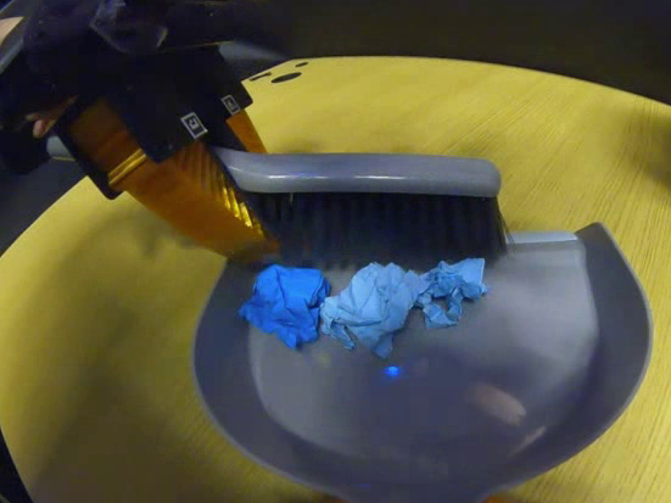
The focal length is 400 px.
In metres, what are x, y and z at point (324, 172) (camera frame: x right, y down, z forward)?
(-0.006, -0.040, 0.170)

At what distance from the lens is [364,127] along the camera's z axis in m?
0.390

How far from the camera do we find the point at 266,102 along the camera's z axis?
21.67 inches

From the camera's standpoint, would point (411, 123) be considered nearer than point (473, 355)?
No

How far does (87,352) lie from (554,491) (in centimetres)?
33.5

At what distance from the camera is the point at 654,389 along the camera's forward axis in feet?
0.407

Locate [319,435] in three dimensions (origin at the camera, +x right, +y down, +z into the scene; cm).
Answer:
(-0.9, 8.6, 14.8)

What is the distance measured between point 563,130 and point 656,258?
0.190 metres

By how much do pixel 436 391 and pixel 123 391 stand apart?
208 mm

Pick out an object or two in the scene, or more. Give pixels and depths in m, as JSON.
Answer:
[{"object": "grey dustpan", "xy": [458, 391], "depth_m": 0.147}, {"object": "crumpled blue paper", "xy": [361, 300], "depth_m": 0.181}]

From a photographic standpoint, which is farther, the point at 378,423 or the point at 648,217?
the point at 648,217

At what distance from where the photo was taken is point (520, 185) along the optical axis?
0.851ft

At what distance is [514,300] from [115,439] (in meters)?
0.256

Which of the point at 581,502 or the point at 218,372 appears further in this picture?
the point at 218,372

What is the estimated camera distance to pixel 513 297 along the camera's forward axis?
16.8 centimetres

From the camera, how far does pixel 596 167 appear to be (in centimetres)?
25.9

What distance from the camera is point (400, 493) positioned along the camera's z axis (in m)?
0.110

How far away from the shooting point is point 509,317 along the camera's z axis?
162mm
